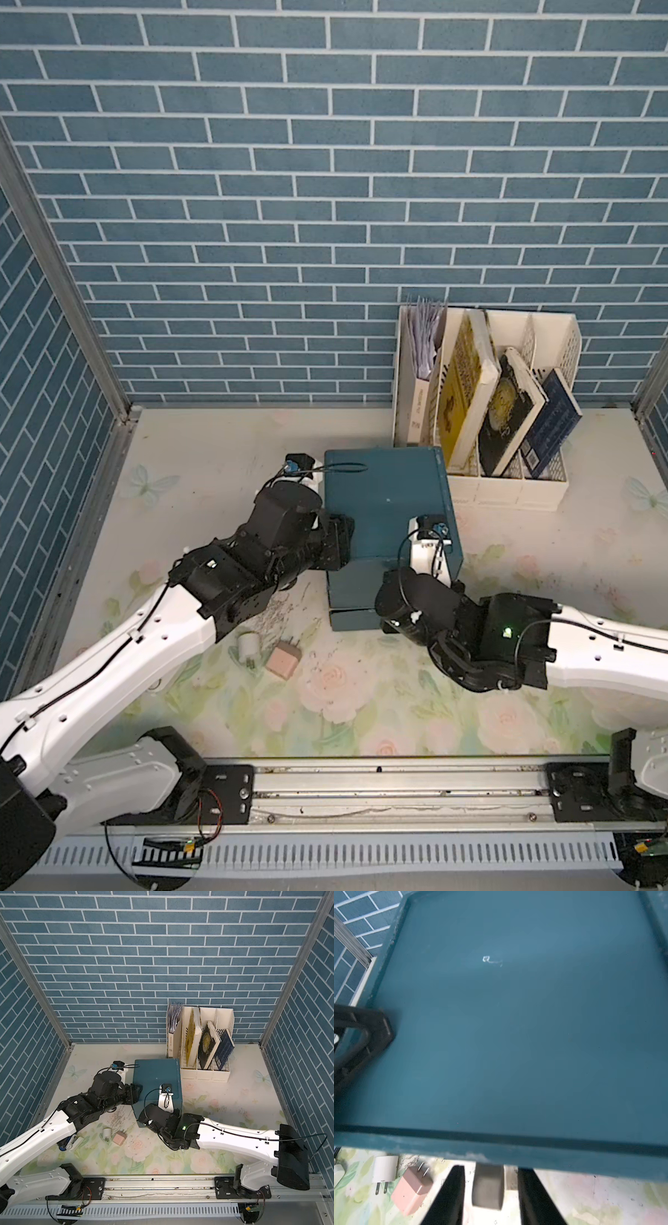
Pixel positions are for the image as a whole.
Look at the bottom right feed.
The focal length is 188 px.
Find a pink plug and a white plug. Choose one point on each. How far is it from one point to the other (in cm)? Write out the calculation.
Pink plug: at (411, 1190), depth ~ 26.7 cm
White plug: at (384, 1170), depth ~ 29.0 cm
Gap across the image ~ 5.2 cm
Depth gap = 29.0 - 26.7 = 2.3 cm
Distance = sqrt(gap across the image**2 + depth gap**2) = sqrt(5.2**2 + 2.3**2) = 5.7 cm
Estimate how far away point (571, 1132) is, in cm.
6.3
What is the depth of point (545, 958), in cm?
9.8
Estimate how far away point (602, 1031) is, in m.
0.074
